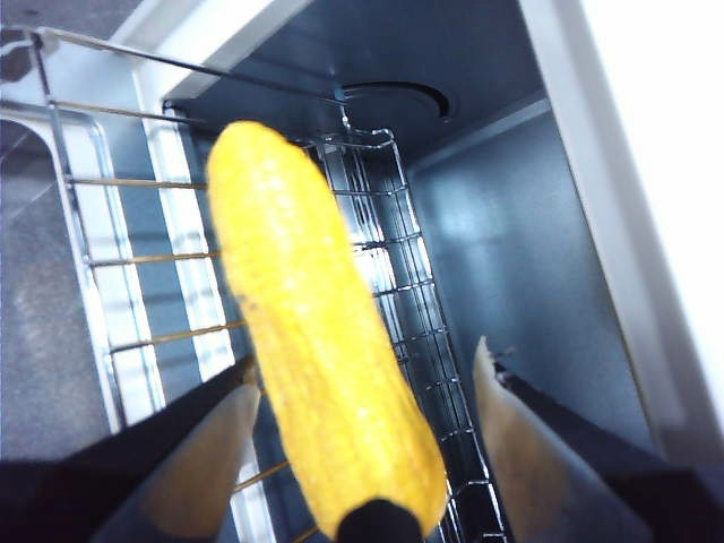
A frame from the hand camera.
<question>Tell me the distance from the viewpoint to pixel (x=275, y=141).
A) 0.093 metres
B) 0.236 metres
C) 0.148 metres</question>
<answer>C)</answer>
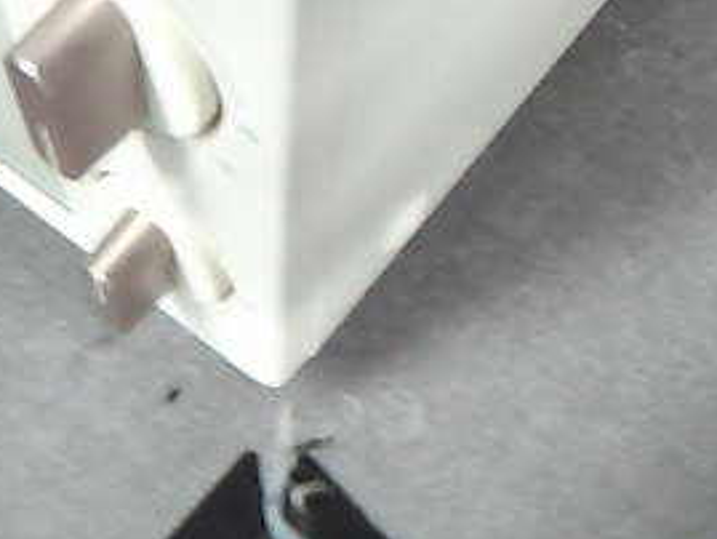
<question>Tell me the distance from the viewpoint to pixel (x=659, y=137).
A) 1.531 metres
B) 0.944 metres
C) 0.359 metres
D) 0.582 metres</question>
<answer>C)</answer>
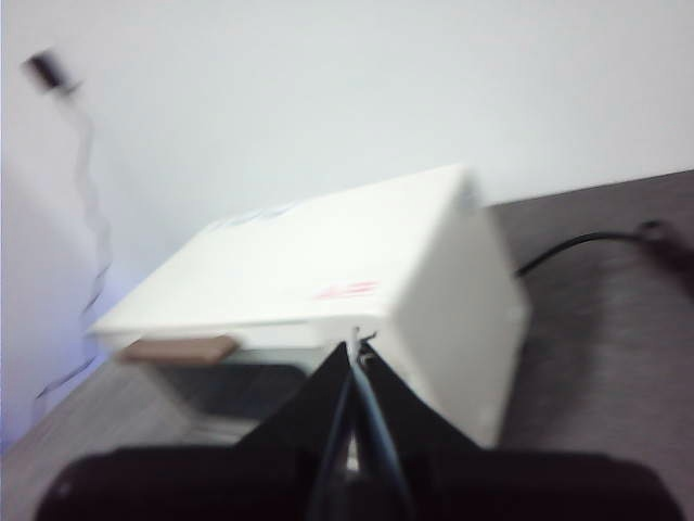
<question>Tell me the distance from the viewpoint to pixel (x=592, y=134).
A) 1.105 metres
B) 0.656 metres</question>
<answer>B)</answer>
